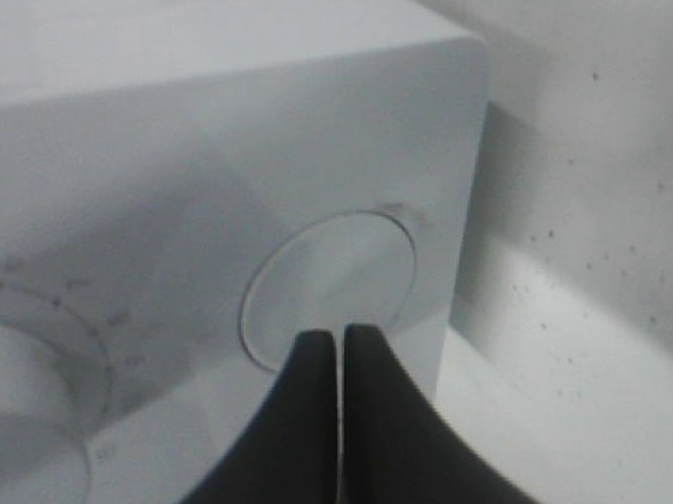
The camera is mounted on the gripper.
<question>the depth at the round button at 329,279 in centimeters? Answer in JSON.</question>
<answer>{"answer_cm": 12.0}</answer>
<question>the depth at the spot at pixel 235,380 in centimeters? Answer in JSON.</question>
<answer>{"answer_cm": 12.2}</answer>
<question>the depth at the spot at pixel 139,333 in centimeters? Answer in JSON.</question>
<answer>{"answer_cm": 10.6}</answer>
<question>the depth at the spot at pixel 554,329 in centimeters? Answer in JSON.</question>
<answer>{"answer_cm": 14.1}</answer>
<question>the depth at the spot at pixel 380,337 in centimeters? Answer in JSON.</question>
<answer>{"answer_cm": 11.6}</answer>
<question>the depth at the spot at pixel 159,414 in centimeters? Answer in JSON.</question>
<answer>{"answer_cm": 11.7}</answer>
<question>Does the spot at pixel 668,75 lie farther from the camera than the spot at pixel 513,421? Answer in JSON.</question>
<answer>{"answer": false}</answer>
